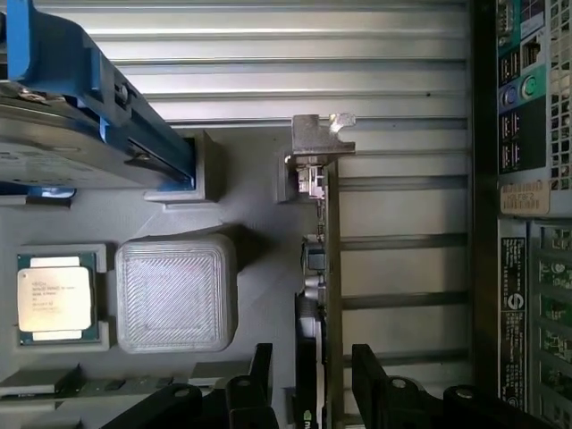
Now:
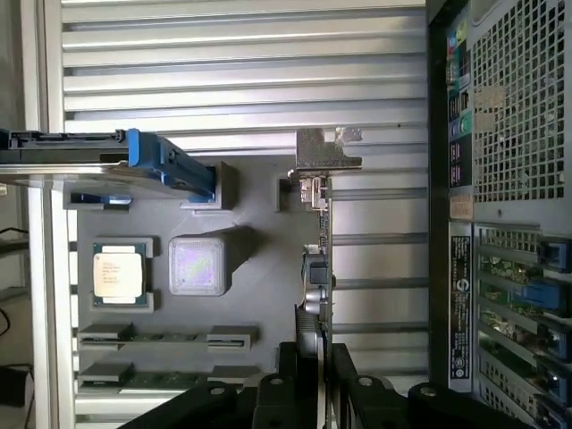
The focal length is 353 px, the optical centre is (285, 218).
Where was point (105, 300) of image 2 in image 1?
[35, 336]
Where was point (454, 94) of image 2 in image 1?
[510, 48]
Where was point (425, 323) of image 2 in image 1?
[464, 351]
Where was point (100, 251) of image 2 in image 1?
[27, 266]
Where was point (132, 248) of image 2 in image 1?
[76, 259]
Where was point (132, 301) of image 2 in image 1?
[77, 336]
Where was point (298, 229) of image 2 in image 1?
[304, 229]
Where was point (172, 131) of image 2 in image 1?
hidden
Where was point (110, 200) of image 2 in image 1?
[43, 193]
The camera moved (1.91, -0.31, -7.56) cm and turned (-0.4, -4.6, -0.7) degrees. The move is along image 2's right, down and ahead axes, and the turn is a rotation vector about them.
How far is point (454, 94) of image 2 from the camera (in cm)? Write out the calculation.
Same point in image 1: (510, 48)
Lens distortion: small
Without the rotation = (510, 48) rotated by (0.4, 4.6, 0.7) degrees = (555, 38)
Shift in x = 555 - 454 = 101 px
Pixels from centre = 555 - 285 = 270 px
Depth = (focal length · move right - pixels from centre · move ahead) / shift = (353 · 1.91 - 270 · (-7.56)) / 101 = (674.23 - (-2041.2)) / 101 = 2715.43 / 101 = 26.9 cm
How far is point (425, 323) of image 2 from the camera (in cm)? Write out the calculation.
Same point in image 1: (464, 351)
Lens distortion: small
Without the rotation = (464, 351) rotated by (0.4, 4.6, 0.7) degrees = (499, 357)
Shift in x = 499 - 425 = 74 px
Pixels from centre = 499 - 285 = 214 px
Depth = (focal length · move right - pixels from centre · move ahead) / shift = (353 · 1.91 - 214 · (-7.56)) / 74 = (674.23 - (-1617.84)) / 74 = 2292.07 / 74 = 31.0 cm
